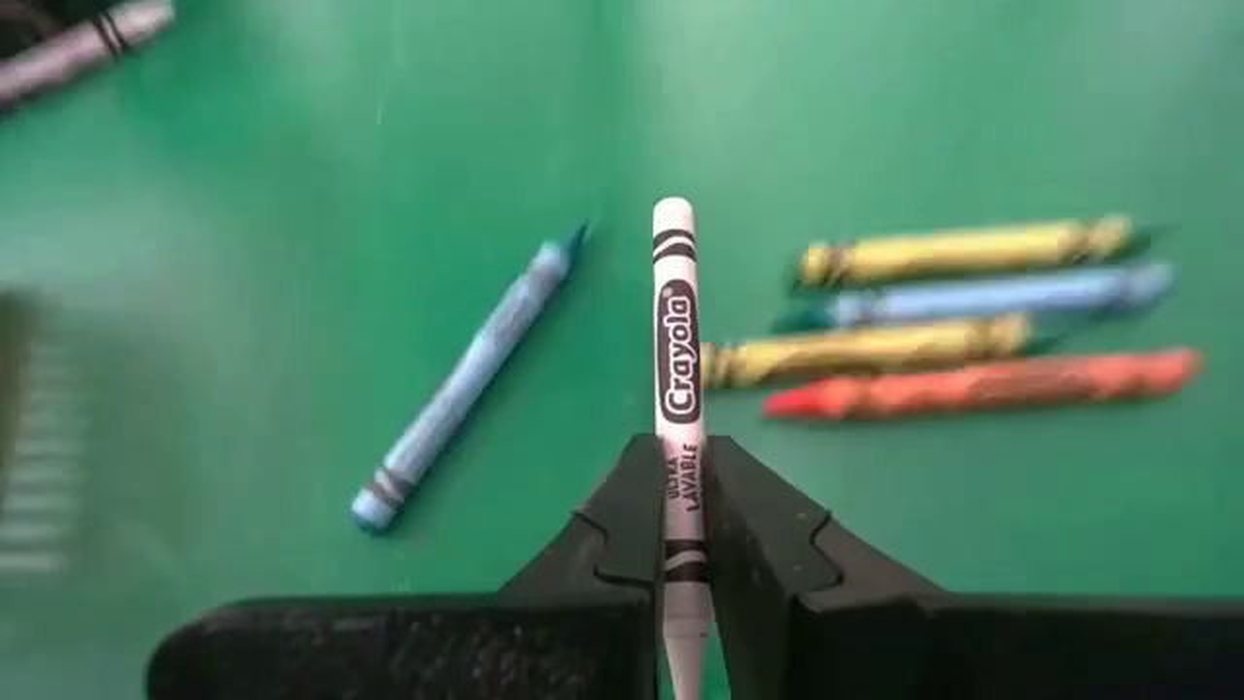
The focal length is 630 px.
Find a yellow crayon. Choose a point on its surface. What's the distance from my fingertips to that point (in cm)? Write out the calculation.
Where the fingertips would meet: at (685, 465), depth ≈ 11.0 cm
Yellow crayon: at (965, 251), depth ≈ 15.2 cm
Forward = object depth - fingertip depth = 15.2 - 11.0 = 4.2 cm
Right of the fingertips ≈ 7.2 cm
Down from the fingertips ≈ -4.4 cm
Straight-line distance = √(forward² + right² + down²) = √(4.2² + 7.2² + (-4.4)²) = 9.4 cm
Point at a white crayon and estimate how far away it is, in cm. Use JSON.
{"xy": [675, 304], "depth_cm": 11.1}
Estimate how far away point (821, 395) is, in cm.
13.9
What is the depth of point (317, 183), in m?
0.183
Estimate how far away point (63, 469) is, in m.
0.149
